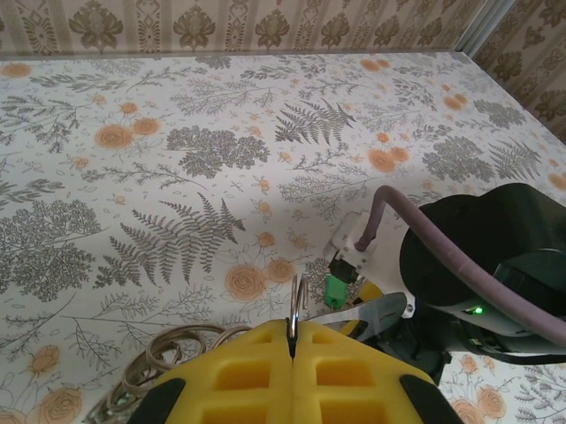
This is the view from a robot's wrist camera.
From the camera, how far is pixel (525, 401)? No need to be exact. 0.36 m
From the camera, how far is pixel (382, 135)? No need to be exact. 0.56 m
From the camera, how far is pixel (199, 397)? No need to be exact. 0.06 m
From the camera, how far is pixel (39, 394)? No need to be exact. 0.26 m
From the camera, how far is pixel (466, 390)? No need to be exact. 0.35 m
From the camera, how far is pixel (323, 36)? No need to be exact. 0.68 m
